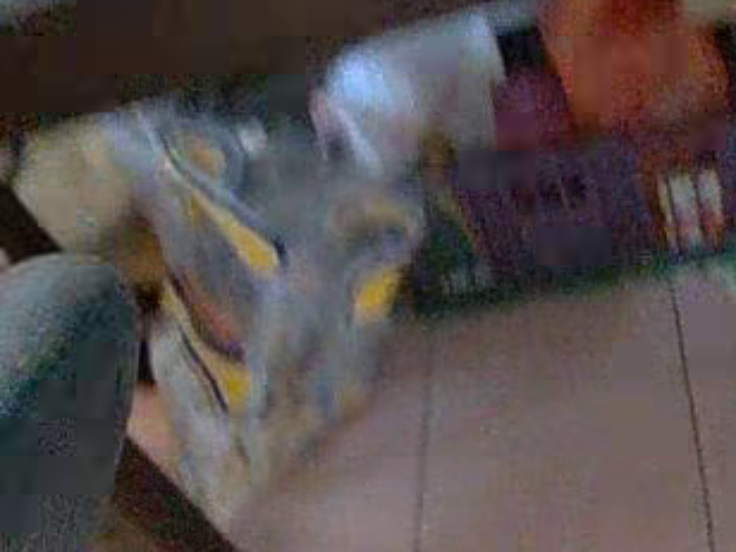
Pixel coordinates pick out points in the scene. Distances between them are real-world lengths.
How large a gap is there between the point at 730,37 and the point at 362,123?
1.215 feet

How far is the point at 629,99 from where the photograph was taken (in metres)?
0.944

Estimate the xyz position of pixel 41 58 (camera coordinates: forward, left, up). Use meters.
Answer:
(0.400, 0.133, 0.089)

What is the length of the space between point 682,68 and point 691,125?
58mm

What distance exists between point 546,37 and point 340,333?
1.243 ft

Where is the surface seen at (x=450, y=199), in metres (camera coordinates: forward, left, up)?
(1.027, -0.089, 0.081)

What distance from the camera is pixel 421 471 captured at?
106.0 cm

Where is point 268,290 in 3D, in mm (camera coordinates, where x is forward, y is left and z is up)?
(949, 95, -14)

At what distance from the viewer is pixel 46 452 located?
77mm

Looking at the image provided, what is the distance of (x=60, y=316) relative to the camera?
86 millimetres

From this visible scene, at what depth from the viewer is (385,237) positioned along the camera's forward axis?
39.21 inches

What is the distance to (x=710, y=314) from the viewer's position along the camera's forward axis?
105.7cm

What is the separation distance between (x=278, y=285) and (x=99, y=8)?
570 mm

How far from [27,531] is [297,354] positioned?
907 millimetres

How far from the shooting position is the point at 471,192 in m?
1.017

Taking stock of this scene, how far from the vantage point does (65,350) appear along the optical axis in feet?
0.273

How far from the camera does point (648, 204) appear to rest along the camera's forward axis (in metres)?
1.011
